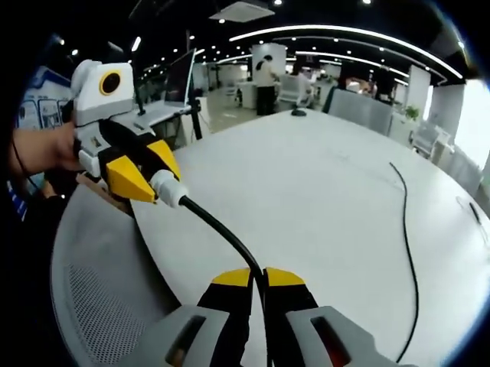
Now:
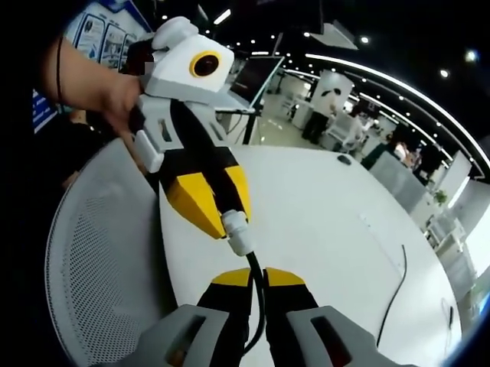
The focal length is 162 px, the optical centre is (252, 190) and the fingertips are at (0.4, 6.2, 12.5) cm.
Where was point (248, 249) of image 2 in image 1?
[177, 195]
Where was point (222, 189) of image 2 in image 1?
[146, 161]
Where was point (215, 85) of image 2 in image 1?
[125, 93]
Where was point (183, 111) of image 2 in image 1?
[109, 124]
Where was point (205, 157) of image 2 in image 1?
[128, 144]
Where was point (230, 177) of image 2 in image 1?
[152, 149]
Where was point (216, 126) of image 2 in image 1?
[139, 123]
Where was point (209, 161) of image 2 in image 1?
[132, 146]
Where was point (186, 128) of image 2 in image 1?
[112, 133]
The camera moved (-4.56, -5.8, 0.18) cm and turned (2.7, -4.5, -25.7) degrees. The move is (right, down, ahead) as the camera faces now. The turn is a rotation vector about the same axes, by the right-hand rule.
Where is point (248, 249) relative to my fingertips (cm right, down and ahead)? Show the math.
Match in image 1: (177, 195)
Lens distortion: small
Corrected for the turn = (177, 195) rotated by (-2.7, 4.5, 25.7) degrees = (195, 173)
Shift in y = 173 − 249 = -76 px
Pixels from centre = 173 − 190 = -17 px
Depth = (focal length × move down − pixels from centre × move ahead) / shift = (162 × (-5.8) − (-17) × 0.18) / (-76) = (-939.6 − (-3.06)) / (-76) = -936.54 / (-76) = 12.3 cm
Right of the camera ≈ -0.3 cm
Down from the camera ≈ 4.7 cm
Offset = (right, down, depth) − fingertips = (-0.3, 4.7, 12.3) − (0.4, 6.2, 12.5) = (-0.7, -1.5, -0.2) cm
Between the fingers? maybe
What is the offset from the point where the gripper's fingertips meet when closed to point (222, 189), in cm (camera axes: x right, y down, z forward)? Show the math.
Match in image 1: (146, 161)
Lens distortion: too large to triangulate
Depth by eye ≈ 13.2 cm
Right of the camera = (x − centre x) × depth / focal length = (222 − 252) × 13.2 / 162 = -2.4 cm
Down from the camera = (y − centre y) × depth / focal length = (189 − 190) × 13.2 / 162 = -0.1 cm
Offset = (right, down, depth) − fingertips = (-2.4, -0.1, 13.2) − (0.4, 6.2, 12.5) = (-2.8, -6.3, 0.7) cm
Between the fingers? no
